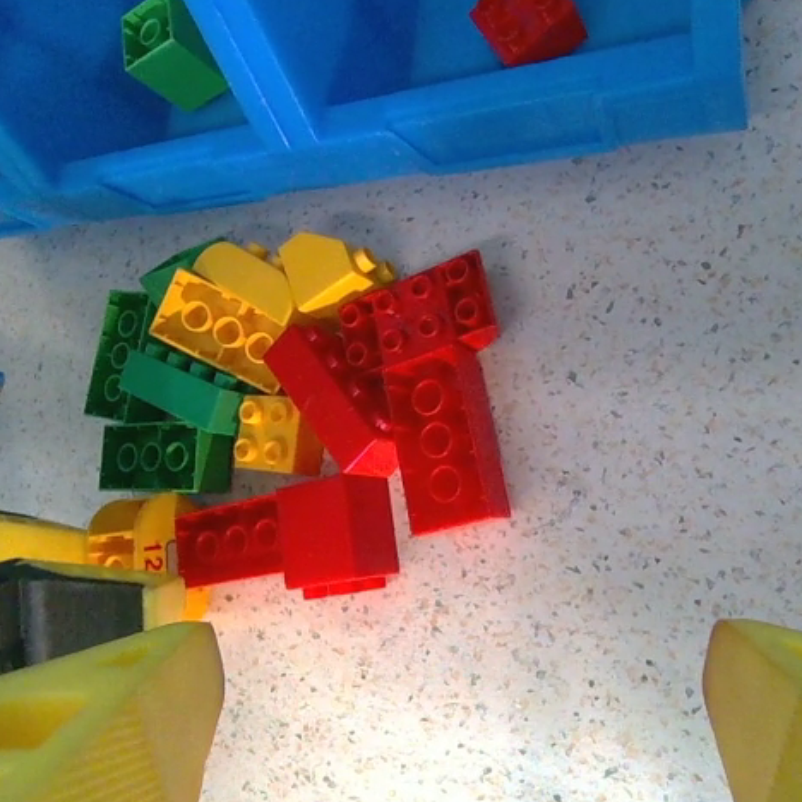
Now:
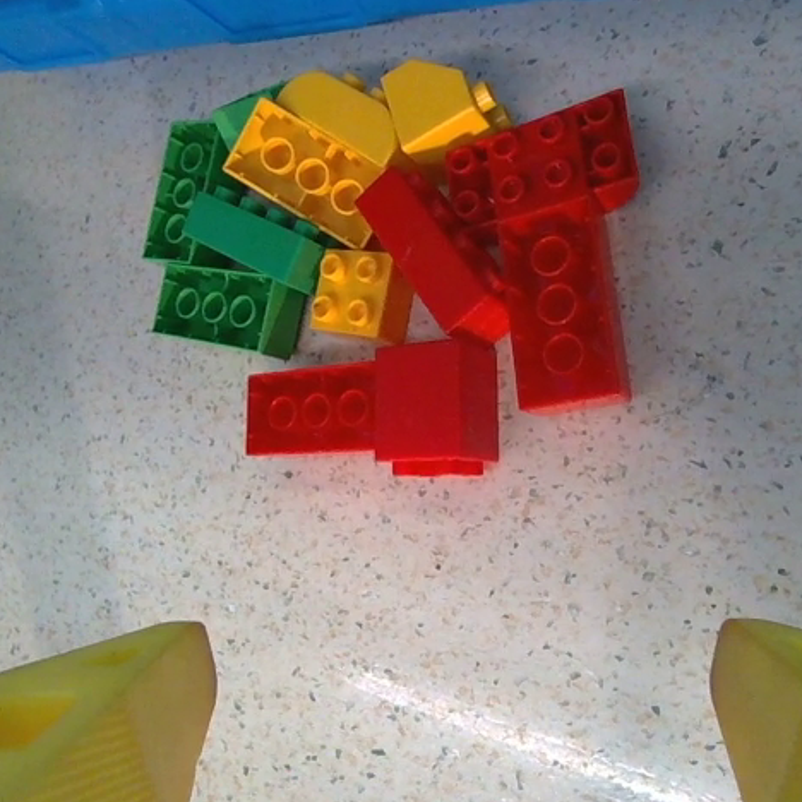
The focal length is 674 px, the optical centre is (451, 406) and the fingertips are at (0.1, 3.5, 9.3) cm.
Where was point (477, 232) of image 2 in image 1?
[368, 376]
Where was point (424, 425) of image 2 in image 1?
[323, 554]
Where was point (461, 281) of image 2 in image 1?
[354, 425]
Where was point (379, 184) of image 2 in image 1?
[281, 341]
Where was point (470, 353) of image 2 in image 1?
[358, 489]
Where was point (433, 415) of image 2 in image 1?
[335, 546]
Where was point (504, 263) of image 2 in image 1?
[391, 405]
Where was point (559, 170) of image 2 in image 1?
[429, 323]
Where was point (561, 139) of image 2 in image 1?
[429, 295]
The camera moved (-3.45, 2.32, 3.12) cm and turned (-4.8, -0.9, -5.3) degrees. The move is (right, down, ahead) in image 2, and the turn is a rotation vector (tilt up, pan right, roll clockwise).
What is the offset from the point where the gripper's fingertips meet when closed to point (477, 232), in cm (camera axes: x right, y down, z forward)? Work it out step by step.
In image 1: (368, 376)
Lens distortion: small
With the camera's turn undone = (368, 376) rotated by (4.8, 0.9, 5.3) degrees = (384, 312)
Shift in x = 384 - 477 = -93 px
Pixels from centre = 384 - 451 = -67 px
Depth = (focal length * move right - pixels from centre * move ahead) / shift = (674 * (-3.45) - (-67) * 3.12) / (-93) = (-2325.3 - (-209.04)) / (-93) = -2116.26 / (-93) = 22.8 cm
Right of the camera = (x - centre x) * depth / focal length = (477 - 451) * 22.8 / 674 = 0.9 cm
Down from the camera = (y - centre y) * depth / focal length = (232 - 406) * 22.8 / 674 = -5.9 cm
Offset = (right, down, depth) - fingertips = (0.9, -5.9, 22.8) - (0.1, 3.5, 9.3) = (0.8, -9.4, 13.5) cm
Between the fingers? no
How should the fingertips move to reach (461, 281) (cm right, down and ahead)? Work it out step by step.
In image 1: (354, 425)
Lens distortion: small
With the camera's turn undone = (354, 425) rotated by (4.8, 0.9, 5.3) degrees = (366, 360)
Shift in x = 366 - 461 = -95 px
Pixels from centre = 366 - 451 = -85 px
Depth = (focal length * move right - pixels from centre * move ahead) / shift = (674 * (-3.45) - (-85) * 3.12) / (-95) = (-2325.3 - (-265.2)) / (-95) = -2060.1 / (-95) = 21.7 cm
Right of the camera = (x - centre x) * depth / focal length = (461 - 451) * 21.7 / 674 = 0.3 cm
Down from the camera = (y - centre y) * depth / focal length = (281 - 406) * 21.7 / 674 = -4.0 cm
Offset = (right, down, depth) - fingertips = (0.3, -4.0, 21.7) - (0.1, 3.5, 9.3) = (0.2, -7.5, 12.4) cm
Between the fingers? no
